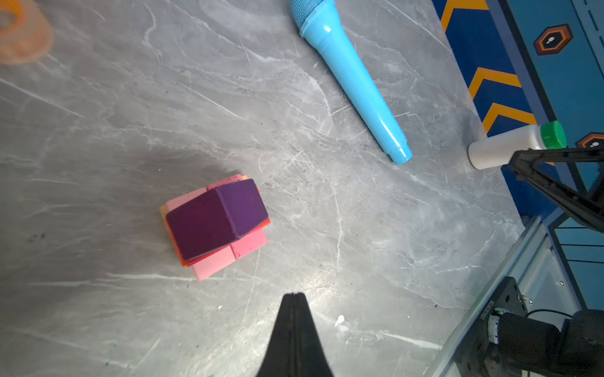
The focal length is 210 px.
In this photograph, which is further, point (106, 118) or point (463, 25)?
point (463, 25)

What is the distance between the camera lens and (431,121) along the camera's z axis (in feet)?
1.194

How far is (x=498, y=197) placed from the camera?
0.415 meters

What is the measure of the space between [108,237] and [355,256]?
0.236m

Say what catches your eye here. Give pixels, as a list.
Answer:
- capped bottle (510,147)

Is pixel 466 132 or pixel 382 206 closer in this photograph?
pixel 382 206

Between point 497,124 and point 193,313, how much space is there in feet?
2.216

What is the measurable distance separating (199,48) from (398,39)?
0.333 m

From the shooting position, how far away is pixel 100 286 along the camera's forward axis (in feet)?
0.505

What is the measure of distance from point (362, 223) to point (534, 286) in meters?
0.424

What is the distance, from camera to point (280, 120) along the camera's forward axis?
24.0cm

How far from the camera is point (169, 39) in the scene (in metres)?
0.204

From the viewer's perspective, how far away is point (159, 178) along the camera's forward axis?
181mm

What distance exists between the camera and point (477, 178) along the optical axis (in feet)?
1.293

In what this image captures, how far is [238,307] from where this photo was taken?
7.46 inches

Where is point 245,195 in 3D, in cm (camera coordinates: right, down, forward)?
(-3.1, 0.7, 13.5)

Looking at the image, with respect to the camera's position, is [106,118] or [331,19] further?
[331,19]

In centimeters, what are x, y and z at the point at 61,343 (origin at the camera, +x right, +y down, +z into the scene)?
(-15.5, 10.0, 14.1)
